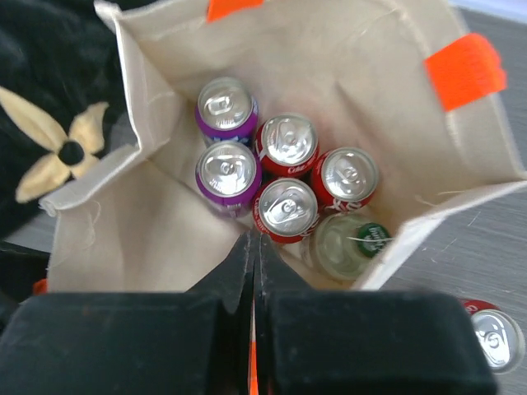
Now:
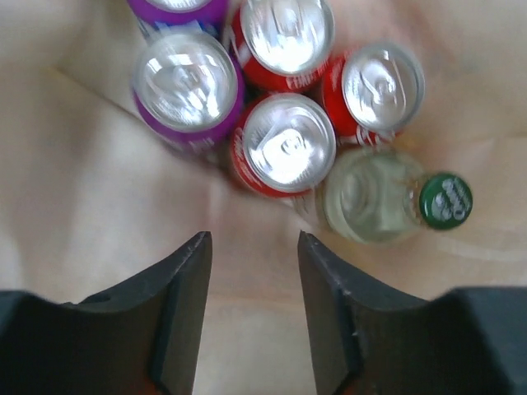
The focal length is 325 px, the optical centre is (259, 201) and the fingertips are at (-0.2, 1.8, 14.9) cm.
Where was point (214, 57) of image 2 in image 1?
[244, 155]
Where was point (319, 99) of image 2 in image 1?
[309, 181]
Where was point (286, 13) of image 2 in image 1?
[288, 132]
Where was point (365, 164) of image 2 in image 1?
[338, 221]
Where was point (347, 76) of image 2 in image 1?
[326, 167]
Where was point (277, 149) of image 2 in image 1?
[280, 210]
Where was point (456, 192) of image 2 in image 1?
[378, 233]
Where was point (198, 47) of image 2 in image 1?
[235, 150]
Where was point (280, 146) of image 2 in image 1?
[281, 208]
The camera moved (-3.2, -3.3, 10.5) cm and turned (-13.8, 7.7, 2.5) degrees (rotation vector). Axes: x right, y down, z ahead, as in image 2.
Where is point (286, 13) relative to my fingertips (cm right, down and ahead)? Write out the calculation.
Match in image 1: (288, 132)
Lens distortion: small
With the camera's turn undone = (288, 132) rotated by (13.8, -7.7, -2.5) degrees = (240, 44)
Shift in x = 240 - 286 = -46 px
Pixels from centre = 240 - 259 = -19 px
Depth = (focal length · move right - pixels from centre · move ahead) / shift = (325 · (-3.2) - (-19) · 10.5) / (-46) = (-1040 - (-199.5)) / (-46) = -840.5 / (-46) = 18.3 cm
Right of the camera = (x - centre x) · depth / focal length = (286 - 259) · 18.3 / 325 = 1.5 cm
Down from the camera = (y - centre y) · depth / focal length = (13 - 201) · 18.3 / 325 = -10.6 cm
From the fingertips = (right, down, depth) - fingertips = (1.5, -10.6, 18.3) - (-0.2, 1.8, 14.9) = (1.7, -12.4, 3.4) cm
Is that point where the fingertips would close? no
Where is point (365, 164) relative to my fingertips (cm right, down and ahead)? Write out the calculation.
Match in image 1: (338, 221)
Lens distortion: small
With the camera's turn undone = (338, 221) rotated by (13.8, -7.7, -2.5) degrees = (293, 140)
Shift in x = 293 - 365 = -72 px
Pixels from centre = 293 - 259 = 34 px
Depth = (focal length · move right - pixels from centre · move ahead) / shift = (325 · (-3.2) - 34 · 10.5) / (-72) = (-1040 - 357) / (-72) = -1397 / (-72) = 19.4 cm
Right of the camera = (x - centre x) · depth / focal length = (365 - 259) · 19.4 / 325 = 6.3 cm
Down from the camera = (y - centre y) · depth / focal length = (164 - 201) · 19.4 / 325 = -2.2 cm
From the fingertips = (right, down, depth) - fingertips = (6.3, -2.2, 19.4) - (-0.2, 1.8, 14.9) = (6.5, -4.0, 4.5) cm
Is that point where the fingertips would close? no
